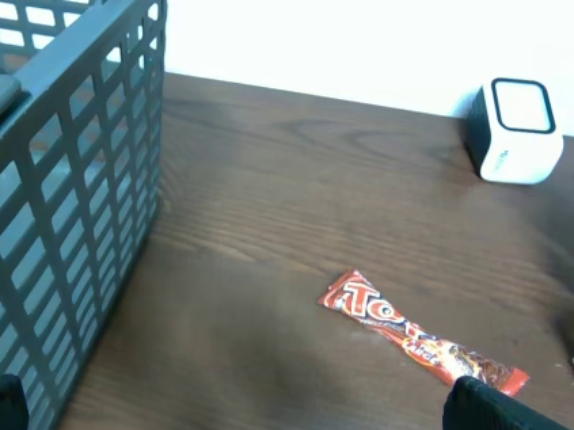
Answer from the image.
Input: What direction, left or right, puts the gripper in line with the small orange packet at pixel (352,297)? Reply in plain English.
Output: The lateral correction needed for the small orange packet is to the right.
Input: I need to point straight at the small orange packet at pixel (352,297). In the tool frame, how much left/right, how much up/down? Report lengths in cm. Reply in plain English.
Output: The sideways and vertical offset from the gripper's axis to the small orange packet at pixel (352,297) is 11.2cm to the right and 15.5cm down.
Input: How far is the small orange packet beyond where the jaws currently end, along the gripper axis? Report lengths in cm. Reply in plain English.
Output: Projected onto the approach axis, the distance from the fingertips to the small orange packet comes to 27.9cm.
